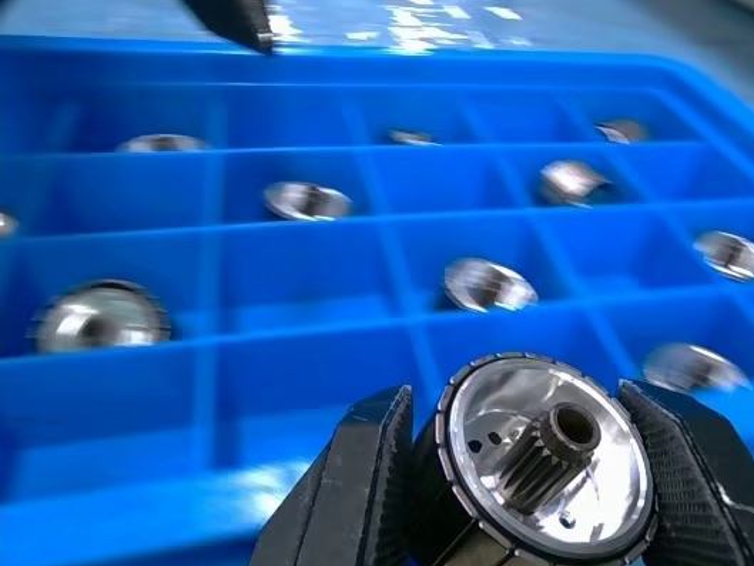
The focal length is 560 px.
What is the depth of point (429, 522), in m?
0.080
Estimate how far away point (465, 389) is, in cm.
8.4
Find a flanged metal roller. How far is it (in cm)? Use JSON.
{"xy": [533, 501], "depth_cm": 7.6}
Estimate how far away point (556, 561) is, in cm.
7.2
